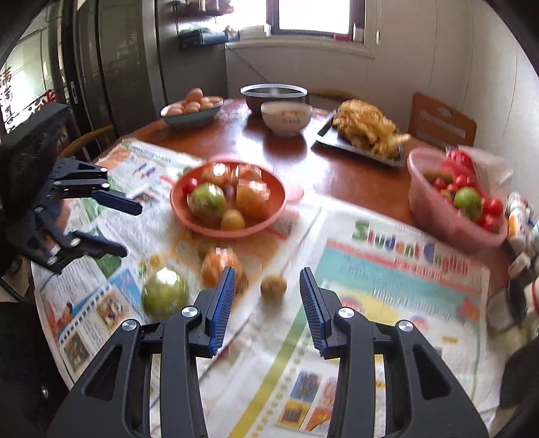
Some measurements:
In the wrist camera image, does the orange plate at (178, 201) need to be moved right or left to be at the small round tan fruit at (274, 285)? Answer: right
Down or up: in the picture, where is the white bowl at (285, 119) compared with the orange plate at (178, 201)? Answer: up
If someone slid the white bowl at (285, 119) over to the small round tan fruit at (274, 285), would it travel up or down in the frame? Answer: down
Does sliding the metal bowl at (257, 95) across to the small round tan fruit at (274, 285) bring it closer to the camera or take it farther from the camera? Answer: closer
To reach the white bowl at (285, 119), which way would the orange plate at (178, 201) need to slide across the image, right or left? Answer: right
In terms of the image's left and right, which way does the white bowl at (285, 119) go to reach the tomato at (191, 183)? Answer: left
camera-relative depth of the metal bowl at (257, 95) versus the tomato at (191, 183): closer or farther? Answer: farther
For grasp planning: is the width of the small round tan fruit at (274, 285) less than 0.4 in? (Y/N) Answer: N
